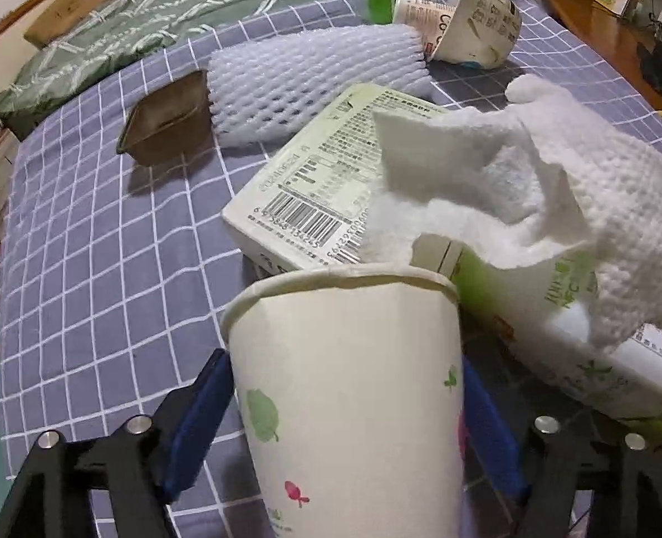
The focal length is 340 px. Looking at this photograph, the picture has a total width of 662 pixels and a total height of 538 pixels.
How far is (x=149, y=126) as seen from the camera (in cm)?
21.6

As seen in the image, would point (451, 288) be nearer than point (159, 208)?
Yes

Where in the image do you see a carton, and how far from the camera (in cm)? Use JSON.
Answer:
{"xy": [319, 186], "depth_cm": 13.6}

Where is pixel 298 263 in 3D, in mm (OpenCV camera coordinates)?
(-12, -2, 120)

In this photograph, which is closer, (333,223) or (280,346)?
(280,346)

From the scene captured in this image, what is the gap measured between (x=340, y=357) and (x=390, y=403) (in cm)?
1.6

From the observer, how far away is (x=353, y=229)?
0.406 feet

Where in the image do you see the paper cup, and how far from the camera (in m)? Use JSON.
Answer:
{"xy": [349, 431], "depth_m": 0.072}

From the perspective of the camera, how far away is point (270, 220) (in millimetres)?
131

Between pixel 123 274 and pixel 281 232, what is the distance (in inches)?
4.20

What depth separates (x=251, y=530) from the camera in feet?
0.337

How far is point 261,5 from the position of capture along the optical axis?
0.759 m

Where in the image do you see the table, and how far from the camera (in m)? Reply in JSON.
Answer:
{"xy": [79, 281], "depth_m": 0.170}

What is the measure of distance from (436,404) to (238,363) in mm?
55

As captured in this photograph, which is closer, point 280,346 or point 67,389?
point 280,346

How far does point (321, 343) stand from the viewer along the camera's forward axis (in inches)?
3.16

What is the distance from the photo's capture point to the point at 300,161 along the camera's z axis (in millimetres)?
145

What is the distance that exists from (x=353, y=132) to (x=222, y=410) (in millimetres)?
128

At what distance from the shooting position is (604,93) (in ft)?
0.669

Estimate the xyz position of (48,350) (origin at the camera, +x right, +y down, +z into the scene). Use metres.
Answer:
(-0.172, 0.049, 0.150)
